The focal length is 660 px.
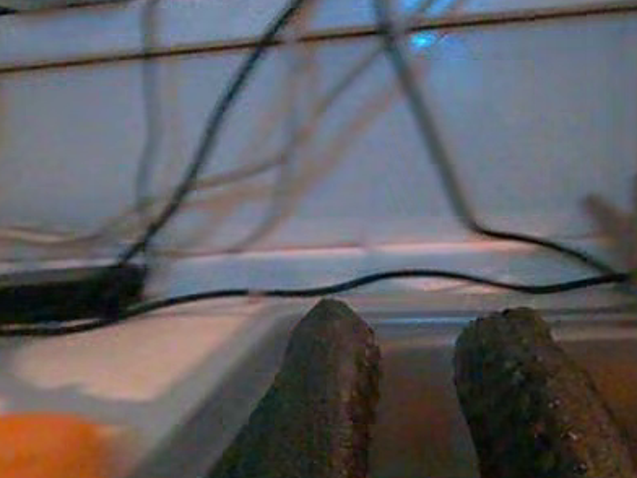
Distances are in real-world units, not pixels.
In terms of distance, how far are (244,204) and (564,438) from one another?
0.482 metres

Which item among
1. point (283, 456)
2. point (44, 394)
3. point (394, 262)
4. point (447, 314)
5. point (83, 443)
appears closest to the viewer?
point (283, 456)

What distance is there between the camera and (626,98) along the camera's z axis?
44.0cm

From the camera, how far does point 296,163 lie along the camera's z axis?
1.688ft

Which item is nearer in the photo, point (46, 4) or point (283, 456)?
point (283, 456)

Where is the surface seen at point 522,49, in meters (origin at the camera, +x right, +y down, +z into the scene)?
(0.142, -0.131, 0.452)

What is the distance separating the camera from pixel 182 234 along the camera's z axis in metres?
0.554

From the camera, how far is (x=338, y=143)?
501 mm

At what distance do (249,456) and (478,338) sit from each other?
0.140 feet

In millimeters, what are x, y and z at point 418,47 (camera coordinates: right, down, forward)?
(71, -135, 468)

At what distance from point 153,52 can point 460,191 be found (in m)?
0.254

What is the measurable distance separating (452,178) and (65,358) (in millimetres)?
302

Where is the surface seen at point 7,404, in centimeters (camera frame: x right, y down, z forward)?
(-18.2, 9.7, 39.5)

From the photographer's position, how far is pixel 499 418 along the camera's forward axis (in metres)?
0.079

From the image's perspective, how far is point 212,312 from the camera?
0.524 m

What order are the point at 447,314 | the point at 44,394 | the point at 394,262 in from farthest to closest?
the point at 394,262, the point at 447,314, the point at 44,394

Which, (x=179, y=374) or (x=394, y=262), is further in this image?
(x=394, y=262)

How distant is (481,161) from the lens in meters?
0.475

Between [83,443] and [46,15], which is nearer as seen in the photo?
[83,443]

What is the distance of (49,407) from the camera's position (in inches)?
15.05

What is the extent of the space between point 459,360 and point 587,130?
40.0 cm

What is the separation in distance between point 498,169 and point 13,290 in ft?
1.281

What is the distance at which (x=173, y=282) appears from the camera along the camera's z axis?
559 mm
